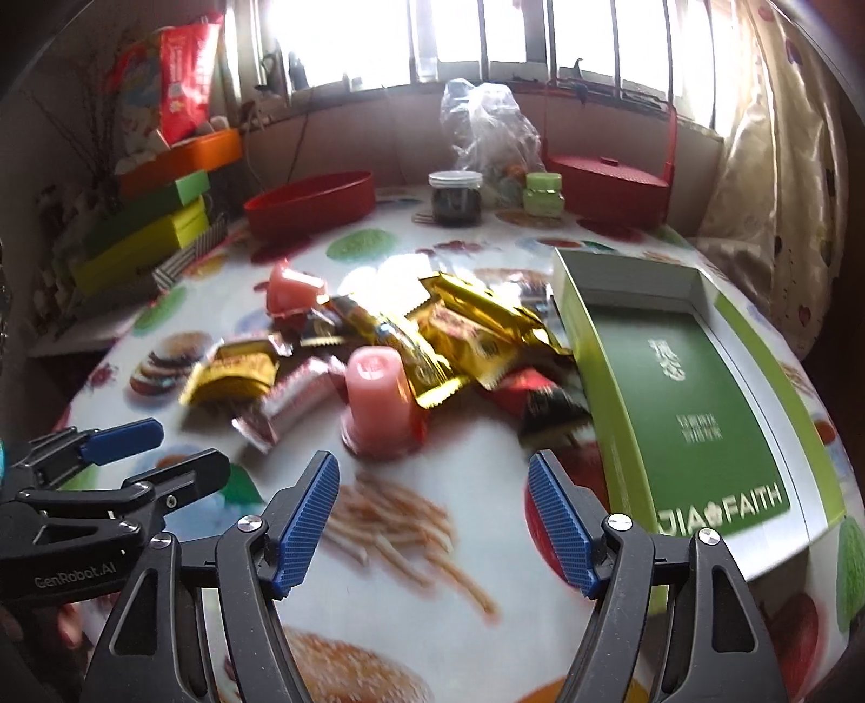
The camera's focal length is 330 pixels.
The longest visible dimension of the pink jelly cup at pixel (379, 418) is 55 mm.
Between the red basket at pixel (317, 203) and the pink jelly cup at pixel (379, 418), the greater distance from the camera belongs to the red basket.
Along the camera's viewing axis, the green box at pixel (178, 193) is 336 mm out.
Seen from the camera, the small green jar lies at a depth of 374 mm.
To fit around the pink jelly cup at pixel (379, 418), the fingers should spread 32 mm.
